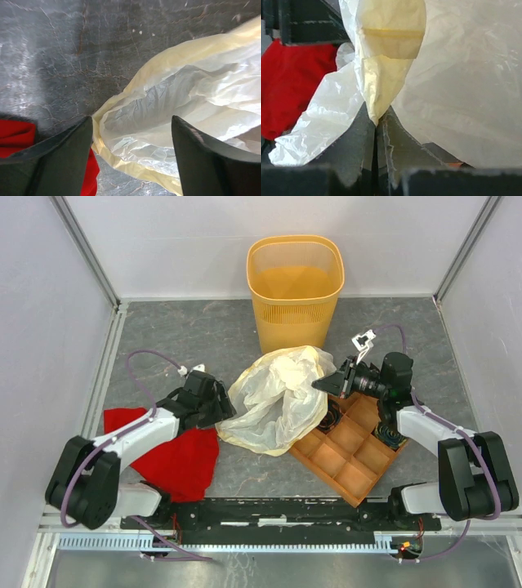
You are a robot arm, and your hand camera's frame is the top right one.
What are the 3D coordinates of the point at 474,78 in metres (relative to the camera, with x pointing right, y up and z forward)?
(0.045, 0.011, 0.179)

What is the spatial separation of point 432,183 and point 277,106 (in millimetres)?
494

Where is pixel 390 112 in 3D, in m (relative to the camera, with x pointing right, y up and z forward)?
(0.000, -0.005, 0.125)

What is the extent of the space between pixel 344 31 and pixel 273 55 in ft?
0.821

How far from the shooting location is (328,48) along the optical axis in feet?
1.457

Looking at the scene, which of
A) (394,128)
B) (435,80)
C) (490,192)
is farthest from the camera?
(435,80)

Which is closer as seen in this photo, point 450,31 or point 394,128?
point 394,128

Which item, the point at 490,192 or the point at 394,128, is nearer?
the point at 490,192

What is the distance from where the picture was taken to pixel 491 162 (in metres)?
0.178

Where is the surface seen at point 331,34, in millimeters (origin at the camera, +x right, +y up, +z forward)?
(-65, 68, 352)

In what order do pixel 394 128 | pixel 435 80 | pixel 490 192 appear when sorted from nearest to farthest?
pixel 490 192 → pixel 394 128 → pixel 435 80

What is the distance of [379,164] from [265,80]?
1.728ft

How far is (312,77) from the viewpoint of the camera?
0.454 m

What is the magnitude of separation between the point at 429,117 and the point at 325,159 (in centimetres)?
10.3

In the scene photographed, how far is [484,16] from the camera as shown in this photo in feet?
0.590

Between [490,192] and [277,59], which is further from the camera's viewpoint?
[277,59]

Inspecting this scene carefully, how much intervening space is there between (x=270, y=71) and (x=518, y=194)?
0.571 metres

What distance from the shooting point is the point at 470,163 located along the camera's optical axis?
0.583 feet

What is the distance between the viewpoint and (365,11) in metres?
0.115

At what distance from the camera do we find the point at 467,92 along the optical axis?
180 mm

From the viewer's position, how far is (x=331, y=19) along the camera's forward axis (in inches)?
13.70

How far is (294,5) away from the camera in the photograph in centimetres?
32.7
